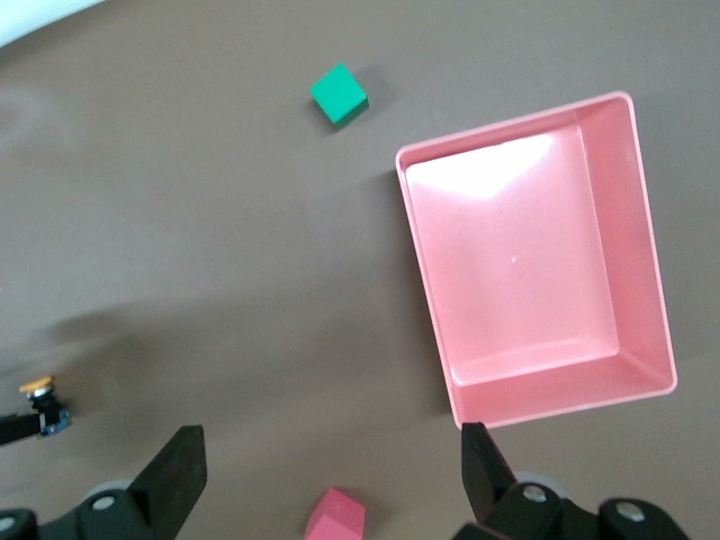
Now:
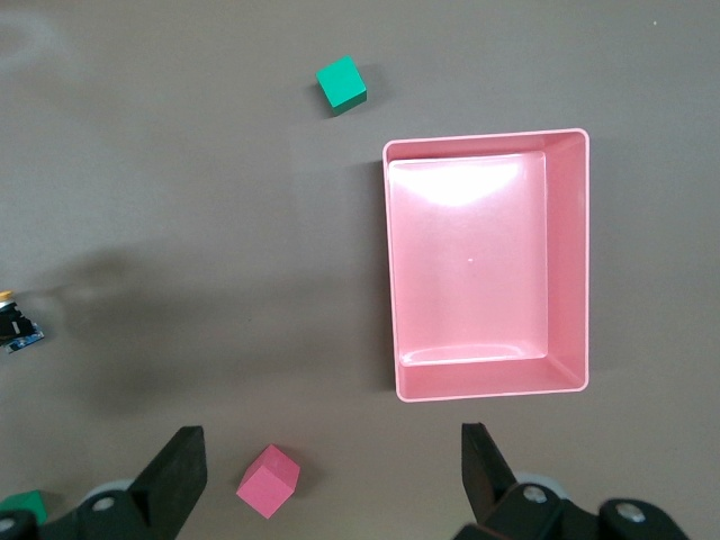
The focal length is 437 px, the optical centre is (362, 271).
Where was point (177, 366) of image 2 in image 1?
[220, 419]
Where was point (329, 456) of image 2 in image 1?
[393, 492]
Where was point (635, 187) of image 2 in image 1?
[694, 144]
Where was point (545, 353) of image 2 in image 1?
[616, 350]
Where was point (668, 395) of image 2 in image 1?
out of view
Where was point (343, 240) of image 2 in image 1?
[370, 261]
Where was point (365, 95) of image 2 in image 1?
[366, 102]
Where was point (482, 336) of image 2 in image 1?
[540, 341]
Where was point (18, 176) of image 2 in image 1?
[34, 251]
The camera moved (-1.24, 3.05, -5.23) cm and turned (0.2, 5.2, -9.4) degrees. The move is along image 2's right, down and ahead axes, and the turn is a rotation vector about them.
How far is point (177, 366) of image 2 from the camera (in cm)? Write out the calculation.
In image 1: (220, 419)
Lens distortion: small
Without the rotation = (220, 419) rotated by (-0.2, -5.2, 9.4) degrees = (151, 397)
Shift in y = 397 - 366 = 31 px
Pixels from centre = 397 - 271 = 126 px
Depth = (focal length * move down - pixels from centre * move ahead) / shift = (437 * 3.05 - 126 * (-5.23)) / 31 = (1332.85 - (-658.98)) / 31 = 1991.83 / 31 = 64.3 cm
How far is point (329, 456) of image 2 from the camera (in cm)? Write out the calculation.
In image 1: (393, 492)
Lens distortion: small
Without the rotation = (393, 492) rotated by (-0.2, -5.2, 9.4) degrees = (317, 493)
Shift in y = 493 - 456 = 37 px
Pixels from centre = 493 - 271 = 222 px
Depth = (focal length * move down - pixels from centre * move ahead) / shift = (437 * 3.05 - 222 * (-5.23)) / 37 = (1332.85 - (-1161.06)) / 37 = 2493.91 / 37 = 67.4 cm
